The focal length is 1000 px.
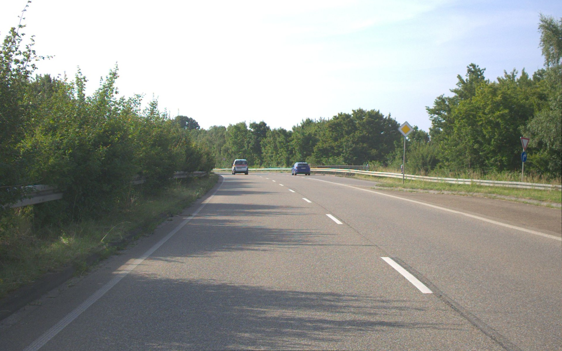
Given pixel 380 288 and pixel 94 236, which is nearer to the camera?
pixel 380 288

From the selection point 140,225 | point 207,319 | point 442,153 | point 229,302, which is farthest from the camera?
point 442,153

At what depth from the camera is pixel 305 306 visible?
10.1m

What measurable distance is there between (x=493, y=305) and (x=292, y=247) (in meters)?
6.81

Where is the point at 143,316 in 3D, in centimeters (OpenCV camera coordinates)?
(-129, 137, 955)

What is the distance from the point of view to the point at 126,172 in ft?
63.0

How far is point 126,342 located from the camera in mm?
8248

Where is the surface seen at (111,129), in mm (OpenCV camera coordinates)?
(-3110, -785, 18620)

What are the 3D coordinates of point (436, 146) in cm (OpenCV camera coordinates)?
(1247, -196, 7937)

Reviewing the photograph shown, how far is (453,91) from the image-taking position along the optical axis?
228 feet

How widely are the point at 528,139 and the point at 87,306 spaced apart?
56.6 meters

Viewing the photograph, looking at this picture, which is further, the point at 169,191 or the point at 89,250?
the point at 169,191

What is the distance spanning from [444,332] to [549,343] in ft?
2.96

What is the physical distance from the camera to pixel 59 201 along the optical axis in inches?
678

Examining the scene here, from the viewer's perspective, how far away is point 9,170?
10938 mm

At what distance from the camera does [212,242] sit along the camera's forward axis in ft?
58.0

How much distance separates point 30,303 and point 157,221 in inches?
388

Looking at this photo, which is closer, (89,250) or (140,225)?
(89,250)

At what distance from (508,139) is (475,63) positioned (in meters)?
15.5

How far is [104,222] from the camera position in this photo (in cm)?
1882

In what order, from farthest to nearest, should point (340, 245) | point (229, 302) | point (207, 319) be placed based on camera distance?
point (340, 245) → point (229, 302) → point (207, 319)

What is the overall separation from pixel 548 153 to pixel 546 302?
167ft

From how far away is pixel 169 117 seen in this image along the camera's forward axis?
33476 mm
